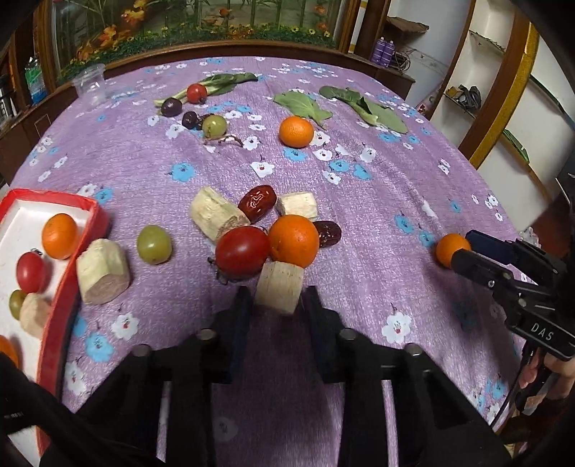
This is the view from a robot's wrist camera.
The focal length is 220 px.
1. How far is the surface at (457, 166) from where the picture was taken?
(a) 0.14 m
(b) 0.03 m
(c) 0.29 m
(d) 0.06 m
c
2. i need the depth for the surface at (257, 232)
(a) 0.13 m
(b) 0.07 m
(c) 0.24 m
a
3. Along the viewing direction, how far away is the surface at (182, 274)?
(a) 0.09 m
(b) 0.13 m
b
4. I'd like the distance from the camera to the surface at (451, 175).
(a) 0.27 m
(b) 0.15 m
a
5. distance the surface at (448, 138) and the surface at (457, 166)
(a) 0.36 m
(b) 2.05 m
(c) 0.64 m
(d) 1.15 m
d
6. How far does the surface at (431, 304) lie from the point of view of this shot?
(a) 0.14 m
(b) 0.58 m
(c) 0.29 m
a
7. Is it the case that the surface at (448, 138) lies farther from the camera than the surface at (388, 338)?
(a) Yes
(b) No
a
